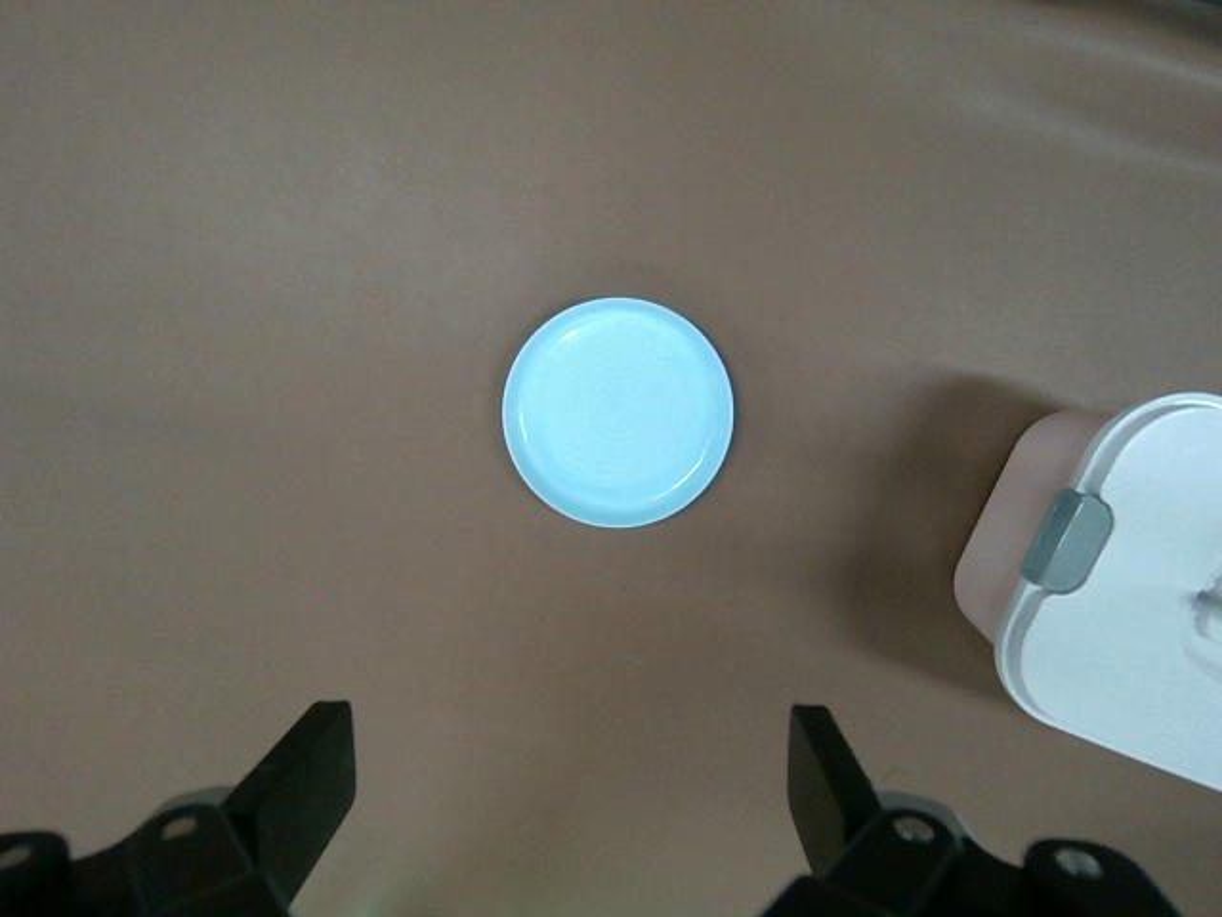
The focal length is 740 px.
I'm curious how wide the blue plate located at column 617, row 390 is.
Approx. 18.5cm
